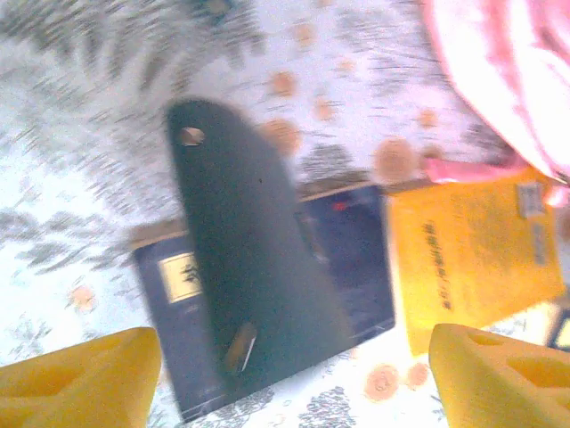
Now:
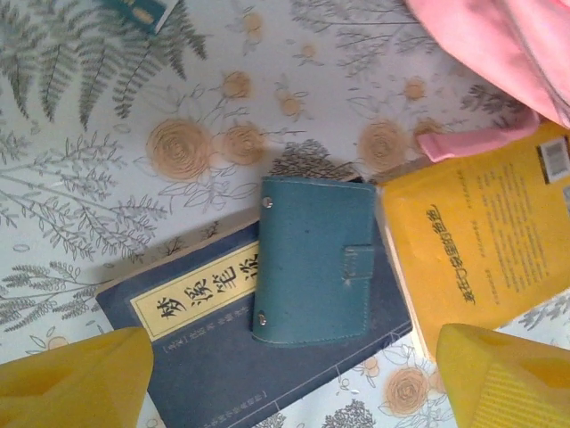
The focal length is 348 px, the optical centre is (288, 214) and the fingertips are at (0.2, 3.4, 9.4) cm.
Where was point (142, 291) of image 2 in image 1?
[170, 255]
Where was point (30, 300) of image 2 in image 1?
[66, 246]
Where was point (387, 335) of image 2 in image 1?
[373, 328]
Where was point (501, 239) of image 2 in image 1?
[480, 259]
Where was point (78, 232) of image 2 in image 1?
[122, 190]
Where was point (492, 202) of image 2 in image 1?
[477, 227]
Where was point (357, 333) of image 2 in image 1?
[349, 322]
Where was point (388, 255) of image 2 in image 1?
[386, 258]
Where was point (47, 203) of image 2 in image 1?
[96, 159]
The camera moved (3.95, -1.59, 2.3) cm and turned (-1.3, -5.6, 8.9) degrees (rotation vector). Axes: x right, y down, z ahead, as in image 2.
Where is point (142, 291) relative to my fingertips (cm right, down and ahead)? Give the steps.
In image 1: (170, 255)
Lens distortion: small
Corrected for the turn = (170, 255) rotated by (1.3, 5.6, -8.9) degrees = (214, 261)
Parallax in x = 214 - 142 = 72 px
Pixels from centre = 214 - 288 = -74 px
Depth = (focal length · move right - pixels from centre · move ahead) / parallax = (348 · 3.95 - (-74) · 2.3) / 72 = (1374.6 - (-170.2)) / 72 = 1544.8 / 72 = 21.5 cm
Right of the camera = (x - centre x) · depth / focal length = (142 - 288) · 21.5 / 348 = -9.0 cm
Down from the camera = (y - centre y) · depth / focal length = (291 - 214) · 21.5 / 348 = 4.8 cm
Offset = (right, down, depth) - fingertips = (-9.0, 4.8, 21.5) - (0.2, 3.4, 9.4) = (-9.2, 1.4, 12.1) cm
Between the fingers? no
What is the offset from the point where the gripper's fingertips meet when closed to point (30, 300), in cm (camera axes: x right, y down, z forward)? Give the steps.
In image 1: (66, 246)
Lens distortion: small
Corrected for the turn = (66, 246) rotated by (1.3, 5.6, -8.9) degrees = (118, 266)
Parallax in x = 118 - 30 = 88 px
Pixels from centre = 118 - 288 = -170 px
Depth = (focal length · move right - pixels from centre · move ahead) / parallax = (348 · 3.95 - (-170) · 2.3) / 88 = (1374.6 - (-391)) / 88 = 1765.6 / 88 = 20.1 cm
Right of the camera ≈ -15.1 cm
Down from the camera ≈ 5.0 cm
Offset = (right, down, depth) - fingertips = (-15.1, 5.0, 20.1) - (0.2, 3.4, 9.4) = (-15.3, 1.6, 10.7) cm
Between the fingers? no
